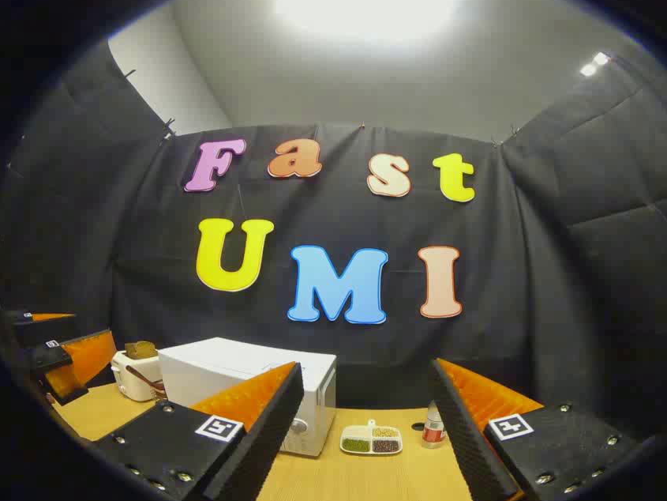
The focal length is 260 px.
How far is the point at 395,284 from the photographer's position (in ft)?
2.85

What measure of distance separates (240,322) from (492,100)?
2.66 meters

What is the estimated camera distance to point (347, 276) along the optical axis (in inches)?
34.90

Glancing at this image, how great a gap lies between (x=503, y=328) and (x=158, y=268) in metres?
1.42

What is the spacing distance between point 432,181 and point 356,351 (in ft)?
2.71

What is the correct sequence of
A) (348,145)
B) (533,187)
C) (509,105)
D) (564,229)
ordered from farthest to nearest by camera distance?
(509,105) > (348,145) > (533,187) > (564,229)

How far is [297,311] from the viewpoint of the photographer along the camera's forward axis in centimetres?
86.9

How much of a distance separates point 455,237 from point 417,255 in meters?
0.18

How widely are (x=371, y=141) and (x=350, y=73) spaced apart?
142.0cm

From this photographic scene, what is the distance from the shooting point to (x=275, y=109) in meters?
2.24

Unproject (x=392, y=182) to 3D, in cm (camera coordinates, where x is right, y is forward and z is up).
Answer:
(23.5, 97.3, 31.4)

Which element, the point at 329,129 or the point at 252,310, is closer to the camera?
the point at 252,310

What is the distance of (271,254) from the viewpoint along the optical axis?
92.7cm

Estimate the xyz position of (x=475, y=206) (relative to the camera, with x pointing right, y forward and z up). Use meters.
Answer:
(0.580, 0.909, 0.213)

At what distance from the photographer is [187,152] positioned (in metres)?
1.10

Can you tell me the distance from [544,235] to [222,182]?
1.32 meters

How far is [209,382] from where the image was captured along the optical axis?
0.43m

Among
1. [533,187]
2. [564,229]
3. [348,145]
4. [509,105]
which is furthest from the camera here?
[509,105]

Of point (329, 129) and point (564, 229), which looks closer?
point (564, 229)

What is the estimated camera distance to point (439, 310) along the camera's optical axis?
815mm

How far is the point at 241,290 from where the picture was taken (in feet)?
2.94

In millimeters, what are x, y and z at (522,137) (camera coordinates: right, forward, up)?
(808, 774, 584)

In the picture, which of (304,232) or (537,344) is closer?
(537,344)
